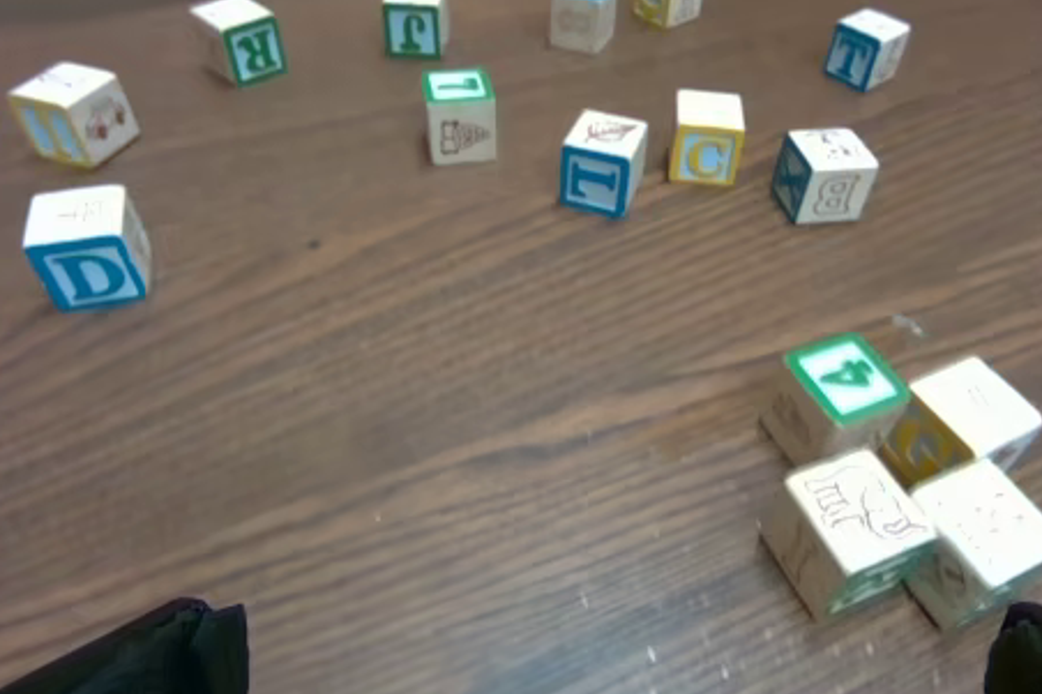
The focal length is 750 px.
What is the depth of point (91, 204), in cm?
26.0
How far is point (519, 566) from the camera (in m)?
0.213
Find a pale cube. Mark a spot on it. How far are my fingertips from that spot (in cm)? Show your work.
Where the fingertips would meet: pixel (583, 645), depth: about 9.5 cm
Pale cube: pixel (72, 109), depth: about 30.4 cm
Forward = object depth - fingertip depth = 30.4 - 9.5 = 20.9 cm
Right of the fingertips: about -21.2 cm
Down from the fingertips: about -14.5 cm
Straight-line distance = sqrt(forward^2 + right^2 + down^2) = sqrt(20.9^2 + (-21.2)^2 + (-14.5)^2) = 33.1 cm
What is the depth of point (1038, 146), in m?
0.392
